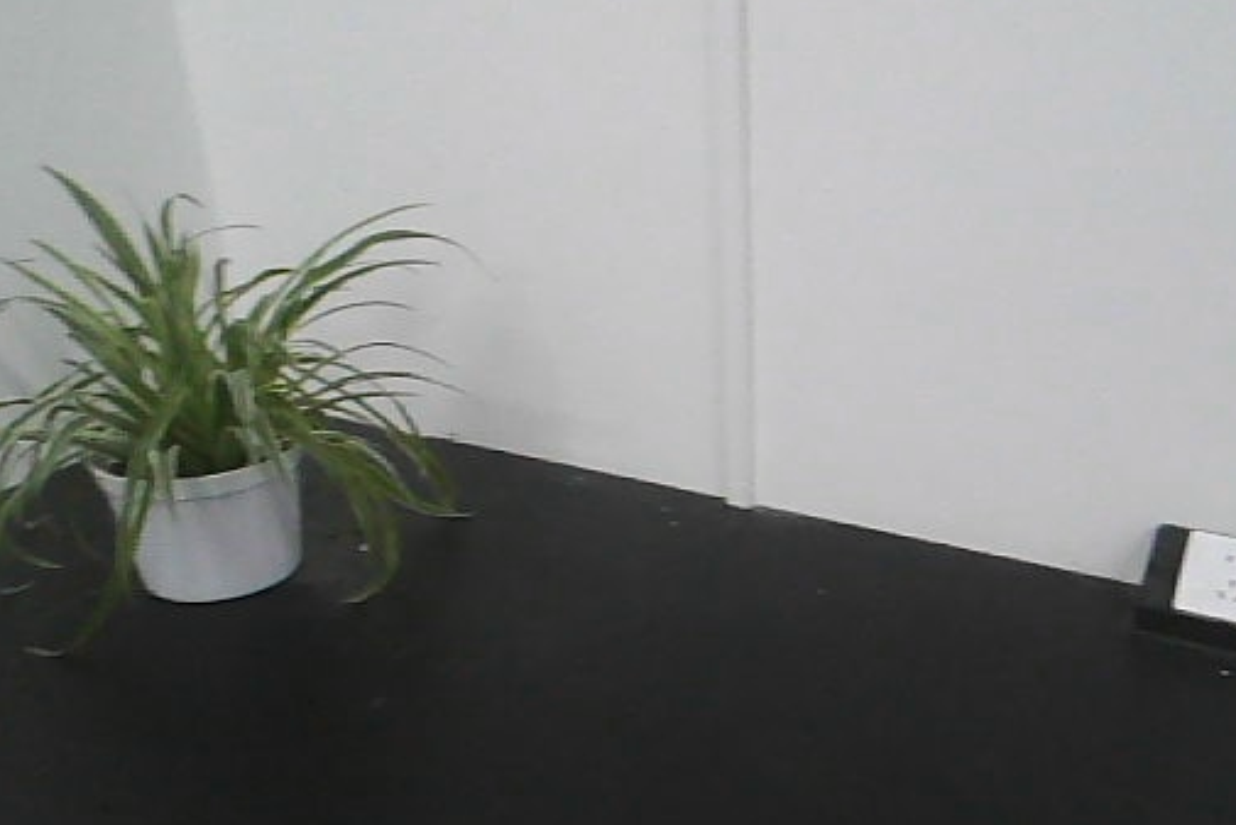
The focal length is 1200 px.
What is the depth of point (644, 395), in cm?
133.5
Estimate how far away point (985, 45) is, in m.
1.038
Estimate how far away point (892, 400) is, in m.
1.195
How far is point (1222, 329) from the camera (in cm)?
103.9
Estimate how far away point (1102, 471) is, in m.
1.127
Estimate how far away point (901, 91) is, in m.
1.081
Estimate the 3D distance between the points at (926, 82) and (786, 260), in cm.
21.6
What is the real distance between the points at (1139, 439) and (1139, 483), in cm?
4.3
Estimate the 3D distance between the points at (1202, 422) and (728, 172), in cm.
50.7
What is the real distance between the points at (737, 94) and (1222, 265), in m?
0.469
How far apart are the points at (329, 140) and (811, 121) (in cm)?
62.8
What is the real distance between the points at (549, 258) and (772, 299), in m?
0.274
